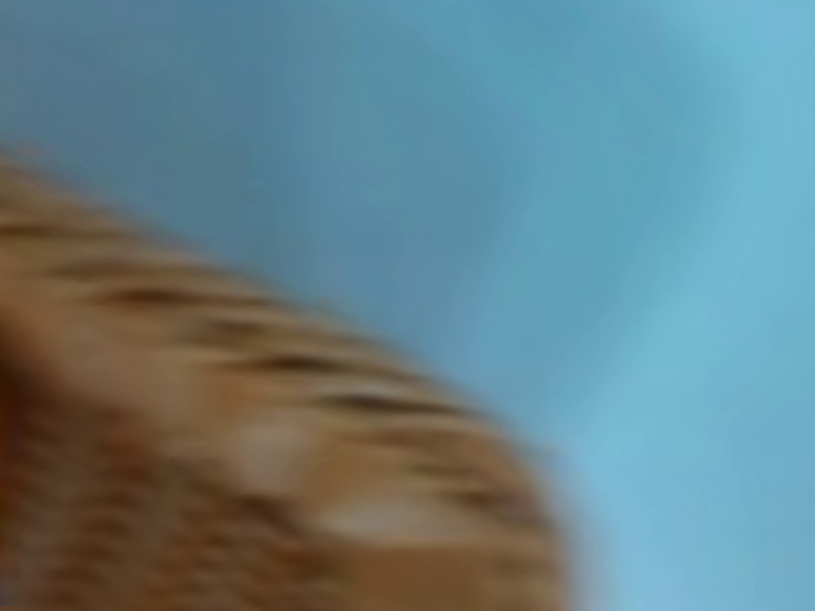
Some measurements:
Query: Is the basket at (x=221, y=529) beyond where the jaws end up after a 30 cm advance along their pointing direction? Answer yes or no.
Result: no
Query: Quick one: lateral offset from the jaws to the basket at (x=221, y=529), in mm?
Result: 56 mm left
